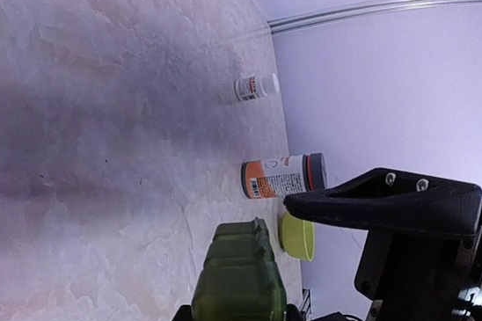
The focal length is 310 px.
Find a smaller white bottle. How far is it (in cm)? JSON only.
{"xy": [251, 88], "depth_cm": 43.6}
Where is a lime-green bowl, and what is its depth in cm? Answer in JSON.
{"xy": [295, 231], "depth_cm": 53.1}
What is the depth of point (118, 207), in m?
0.20
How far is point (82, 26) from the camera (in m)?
0.18
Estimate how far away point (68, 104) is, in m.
0.17
